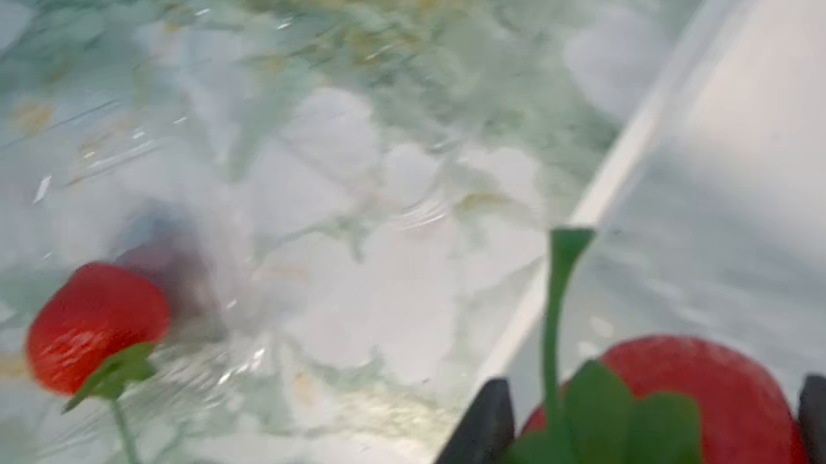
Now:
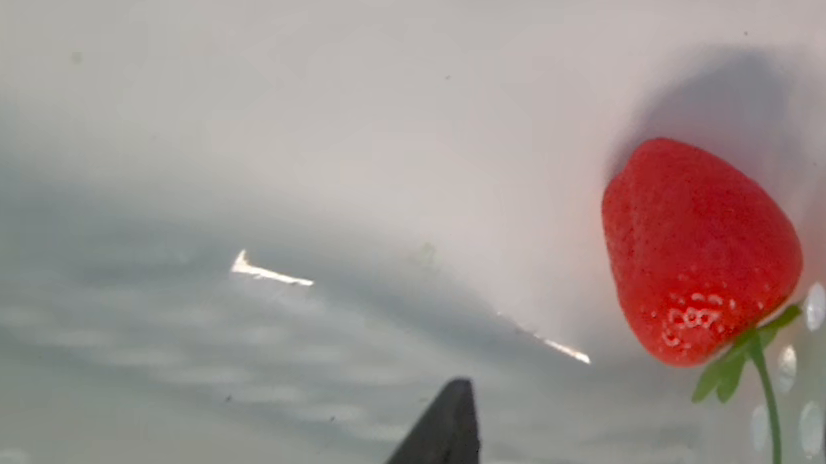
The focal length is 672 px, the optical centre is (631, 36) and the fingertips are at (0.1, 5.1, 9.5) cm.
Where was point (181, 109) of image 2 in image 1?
[824, 185]
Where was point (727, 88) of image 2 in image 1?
out of view
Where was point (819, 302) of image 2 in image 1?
out of view
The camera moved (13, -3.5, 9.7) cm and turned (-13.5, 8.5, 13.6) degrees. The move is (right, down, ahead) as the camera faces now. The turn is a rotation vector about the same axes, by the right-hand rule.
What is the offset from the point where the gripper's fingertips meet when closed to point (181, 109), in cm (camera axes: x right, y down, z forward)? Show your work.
Same point in image 1: (824, 185)
Lens distortion: small
Without the rotation = (824, 185) rotated by (13.5, -8.5, -13.6) degrees = (728, -12)
Disparity in x = 728 − 181 = 547 px
Pixels from centre = 728 − 631 = 97 px
Depth = (focal length × move right − pixels from centre × move ahead) ÷ disparity = (672 × 13 − 97 × 9.7) ÷ 547 = (8736 − 940.9) ÷ 547 = 7795.1 ÷ 547 = 14.3 cm
Right of the camera = (x − centre x) × depth ÷ focal length = (181 − 631) × 14.3 ÷ 672 = -9.6 cm
Down from the camera = (y − centre y) × depth ÷ focal length = (109 − 36) × 14.3 ÷ 672 = 1.6 cm
From the fingertips = (right, down, depth) − fingertips = (-9.6, 1.6, 14.3) − (0.1, 5.1, 9.5) = (-9.7, -3.5, 4.8) cm
Between the fingers? no
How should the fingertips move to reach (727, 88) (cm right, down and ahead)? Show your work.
Same point in image 1: out of view, so can't triangulate
Estimated depth ≈ 14.9 cm
Right of the camera = (x − centre x) × depth ÷ focal length = (727 − 631) × 14.9 ÷ 672 = 2.1 cm
Down from the camera = (y − centre y) × depth ÷ focal length = (88 − 36) × 14.9 ÷ 672 = 1.2 cm
From the fingertips = (right, down, depth) − fingertips = (2.1, 1.2, 14.9) − (0.1, 5.1, 9.5) = (2.0, -3.9, 5.4) cm
Between the fingers? no
